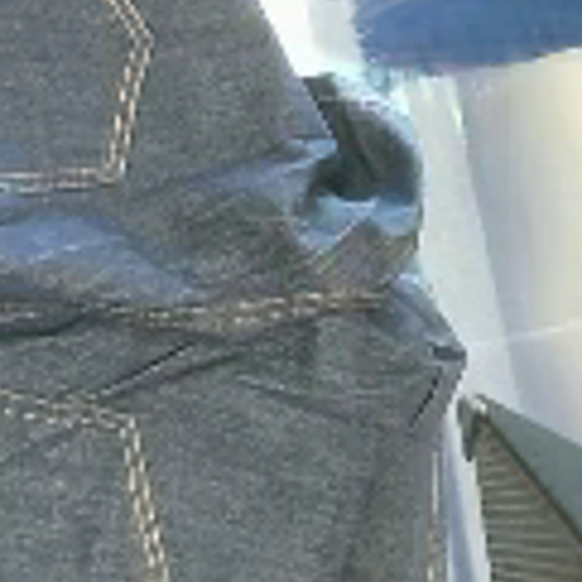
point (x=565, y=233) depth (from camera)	64.3 cm
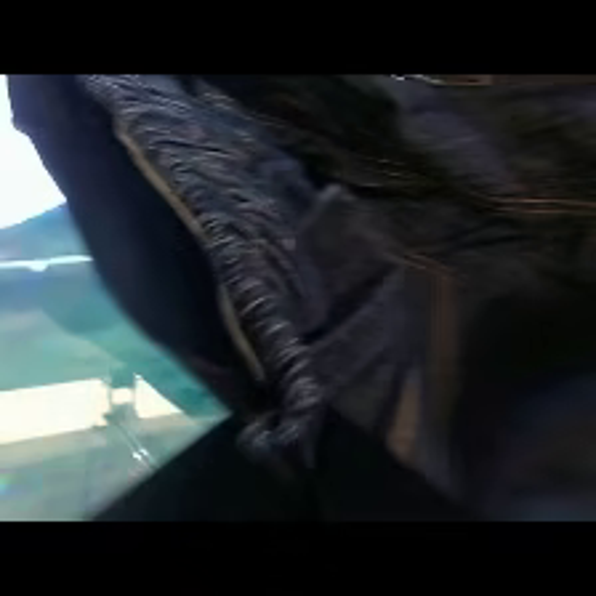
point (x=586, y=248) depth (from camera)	35.4 cm
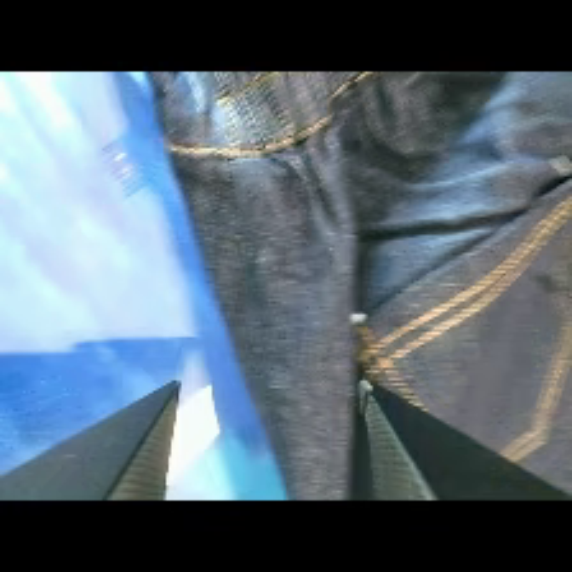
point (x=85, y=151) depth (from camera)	16.3 cm
